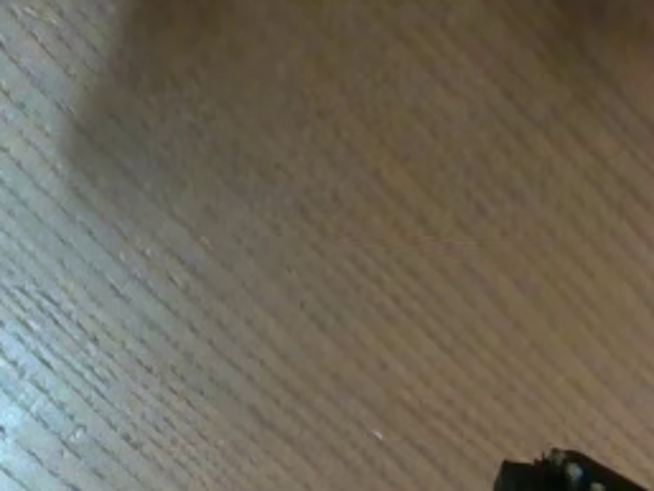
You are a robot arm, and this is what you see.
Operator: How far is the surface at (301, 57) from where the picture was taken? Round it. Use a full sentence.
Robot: By my estimate, the surface at (301, 57) is 16 cm from the camera.
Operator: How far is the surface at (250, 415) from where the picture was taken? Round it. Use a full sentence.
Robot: By my estimate, the surface at (250, 415) is 18 cm from the camera.
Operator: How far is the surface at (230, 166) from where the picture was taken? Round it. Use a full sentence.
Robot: By my estimate, the surface at (230, 166) is 16 cm from the camera.
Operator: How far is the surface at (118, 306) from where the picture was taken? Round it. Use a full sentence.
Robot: By my estimate, the surface at (118, 306) is 17 cm from the camera.
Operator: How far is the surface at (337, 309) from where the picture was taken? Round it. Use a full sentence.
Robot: By my estimate, the surface at (337, 309) is 18 cm from the camera.
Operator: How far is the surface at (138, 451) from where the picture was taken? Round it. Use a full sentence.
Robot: By my estimate, the surface at (138, 451) is 18 cm from the camera.
